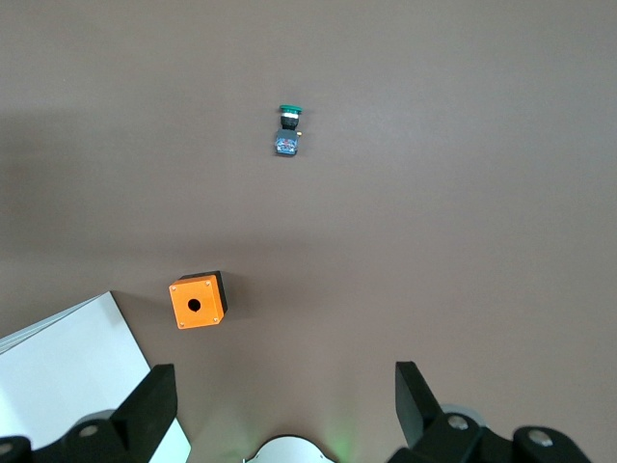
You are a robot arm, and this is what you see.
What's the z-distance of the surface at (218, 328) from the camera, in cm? 69.6 centimeters.
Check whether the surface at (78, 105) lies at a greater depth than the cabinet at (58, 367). Yes.
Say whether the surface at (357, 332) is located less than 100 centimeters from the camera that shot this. Yes.
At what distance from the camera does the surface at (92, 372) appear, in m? 0.556 meters.
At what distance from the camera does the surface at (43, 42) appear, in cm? 61.9 centimeters.
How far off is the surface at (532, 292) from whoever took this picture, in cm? 67.1 centimeters.
